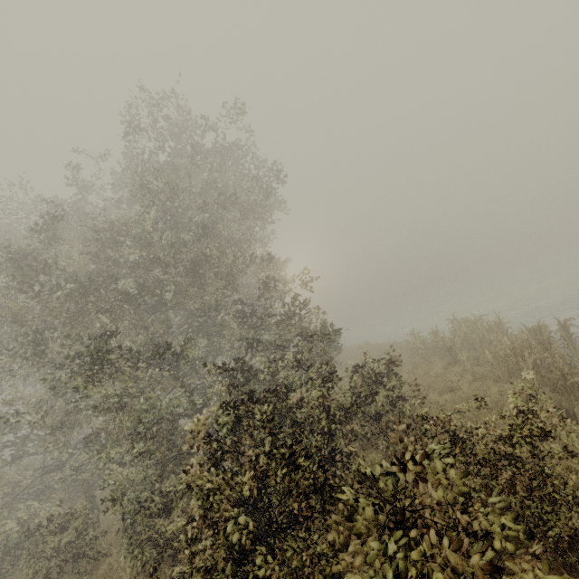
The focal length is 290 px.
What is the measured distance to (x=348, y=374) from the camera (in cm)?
1105

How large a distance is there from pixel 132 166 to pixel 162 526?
1160cm

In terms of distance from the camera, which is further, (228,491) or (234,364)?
(234,364)

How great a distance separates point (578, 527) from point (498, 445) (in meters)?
1.32

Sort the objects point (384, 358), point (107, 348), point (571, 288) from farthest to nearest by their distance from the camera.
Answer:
1. point (571, 288)
2. point (384, 358)
3. point (107, 348)

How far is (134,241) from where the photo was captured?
30.2ft

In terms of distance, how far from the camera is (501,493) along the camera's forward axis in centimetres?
523

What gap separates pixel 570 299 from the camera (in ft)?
63.2

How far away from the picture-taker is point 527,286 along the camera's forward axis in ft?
95.6

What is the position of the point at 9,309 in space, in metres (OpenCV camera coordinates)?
(-8.70, 0.63, 9.00)

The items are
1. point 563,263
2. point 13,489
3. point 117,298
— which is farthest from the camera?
point 563,263

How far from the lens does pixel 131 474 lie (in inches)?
335

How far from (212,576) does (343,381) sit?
17990mm

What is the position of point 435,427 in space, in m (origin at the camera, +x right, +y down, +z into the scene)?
(2.70, 2.55, 5.35)

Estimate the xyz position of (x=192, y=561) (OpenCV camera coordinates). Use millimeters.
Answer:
(-1808, 5055, 5383)

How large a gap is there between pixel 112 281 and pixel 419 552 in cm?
974

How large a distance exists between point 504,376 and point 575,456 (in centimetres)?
850

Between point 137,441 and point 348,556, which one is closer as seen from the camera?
point 348,556

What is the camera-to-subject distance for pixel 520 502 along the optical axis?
511 centimetres

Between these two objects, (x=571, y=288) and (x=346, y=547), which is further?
(x=571, y=288)
